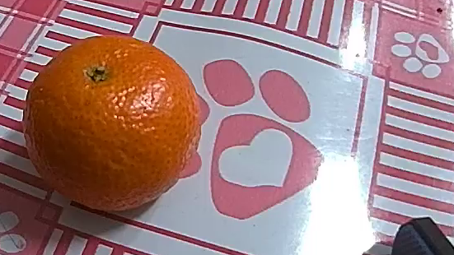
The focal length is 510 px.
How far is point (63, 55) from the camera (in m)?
0.11
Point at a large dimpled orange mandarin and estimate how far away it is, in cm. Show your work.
Pixel: (113, 127)
Edges: (38, 74), (183, 169)
Apparent size = sqrt((183 - 38)^2 + (169 - 74)^2) = 173 px
Actual size: about 3.6 cm
Depth = focal length * actual size / apparent size = 510 * 3.6 / 173 = 10.6 cm
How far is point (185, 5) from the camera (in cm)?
15.7
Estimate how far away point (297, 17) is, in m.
0.15
